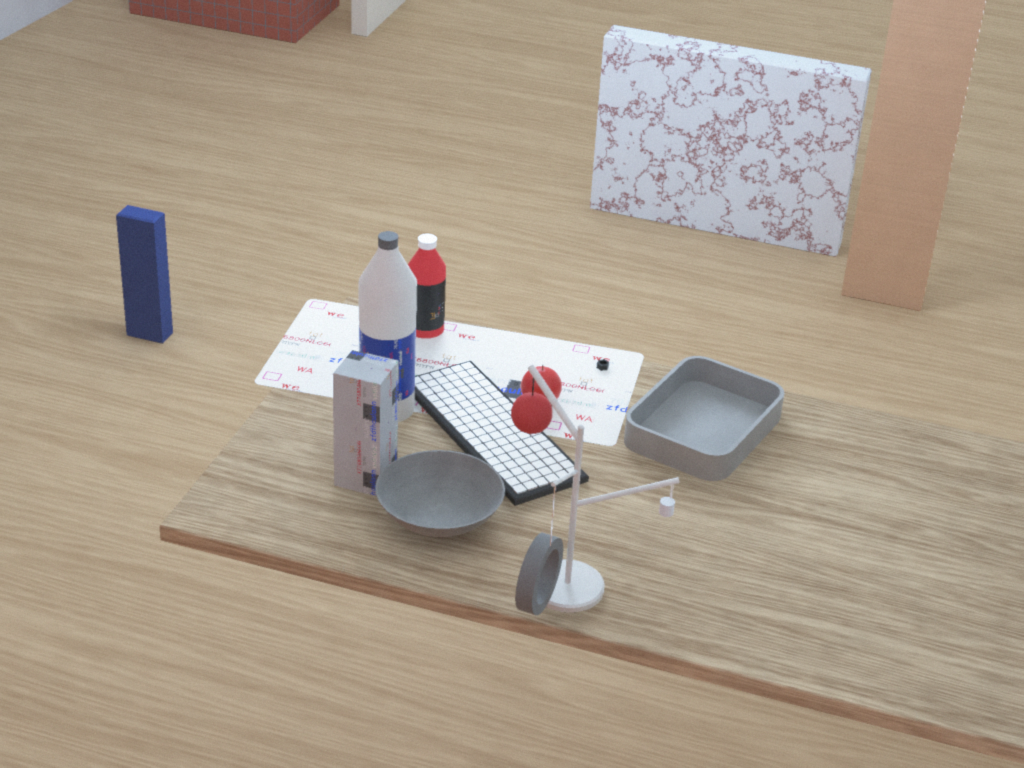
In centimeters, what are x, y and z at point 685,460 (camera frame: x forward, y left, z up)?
(263.0, -26.4, -11.6)

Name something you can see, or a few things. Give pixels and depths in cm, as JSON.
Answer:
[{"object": "box", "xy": [364, 420], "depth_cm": 248.7}]

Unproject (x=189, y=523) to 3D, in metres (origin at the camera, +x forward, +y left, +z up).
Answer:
(2.482, 0.463, -0.200)

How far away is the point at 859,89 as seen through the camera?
450.1cm

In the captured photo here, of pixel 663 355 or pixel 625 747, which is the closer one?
pixel 625 747

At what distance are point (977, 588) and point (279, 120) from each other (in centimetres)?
338.1

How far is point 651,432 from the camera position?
2.643 metres

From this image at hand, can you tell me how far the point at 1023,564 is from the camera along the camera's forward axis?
8.189ft

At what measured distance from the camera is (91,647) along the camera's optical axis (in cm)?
334.2

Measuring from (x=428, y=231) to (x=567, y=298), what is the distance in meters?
0.502

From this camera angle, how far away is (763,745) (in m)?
3.211

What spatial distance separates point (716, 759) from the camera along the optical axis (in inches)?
125.01

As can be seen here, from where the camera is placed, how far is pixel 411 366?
268.0 centimetres

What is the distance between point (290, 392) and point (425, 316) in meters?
0.277

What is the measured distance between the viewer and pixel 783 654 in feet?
7.585

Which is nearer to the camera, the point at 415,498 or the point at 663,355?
the point at 415,498

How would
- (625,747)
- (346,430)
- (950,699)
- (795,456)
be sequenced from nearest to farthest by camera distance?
(950,699) → (346,430) → (795,456) → (625,747)

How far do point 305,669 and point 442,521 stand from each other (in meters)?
0.932
